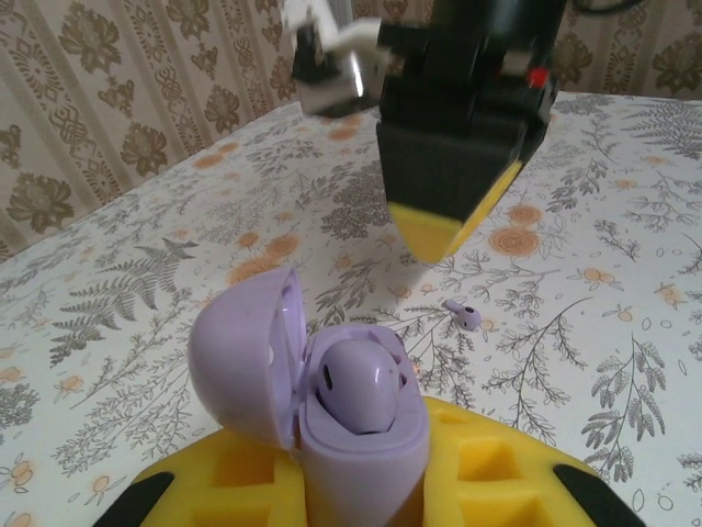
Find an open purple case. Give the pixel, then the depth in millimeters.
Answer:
(329, 406), 64 millimeters

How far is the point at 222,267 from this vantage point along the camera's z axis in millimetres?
383

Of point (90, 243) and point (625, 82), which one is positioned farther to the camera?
point (625, 82)

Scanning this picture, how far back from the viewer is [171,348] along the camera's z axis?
31.5cm

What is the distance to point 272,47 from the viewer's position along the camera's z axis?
698mm

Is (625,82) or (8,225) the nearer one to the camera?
(8,225)

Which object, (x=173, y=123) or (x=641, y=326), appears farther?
(x=173, y=123)

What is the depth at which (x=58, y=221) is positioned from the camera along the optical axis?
0.512 m

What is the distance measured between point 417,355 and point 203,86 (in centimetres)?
53.2

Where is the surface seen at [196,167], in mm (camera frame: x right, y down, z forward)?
(-206, -126, 556)

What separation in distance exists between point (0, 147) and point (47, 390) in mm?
304

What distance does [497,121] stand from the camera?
0.554 feet

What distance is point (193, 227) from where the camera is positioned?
44.2cm

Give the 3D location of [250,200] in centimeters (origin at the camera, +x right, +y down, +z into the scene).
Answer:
(-11.4, -7.0, 46.9)

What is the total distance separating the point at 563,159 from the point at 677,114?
165 mm

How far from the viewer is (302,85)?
0.720 ft

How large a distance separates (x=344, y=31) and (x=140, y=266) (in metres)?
0.302

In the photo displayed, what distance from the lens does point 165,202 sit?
0.495 metres
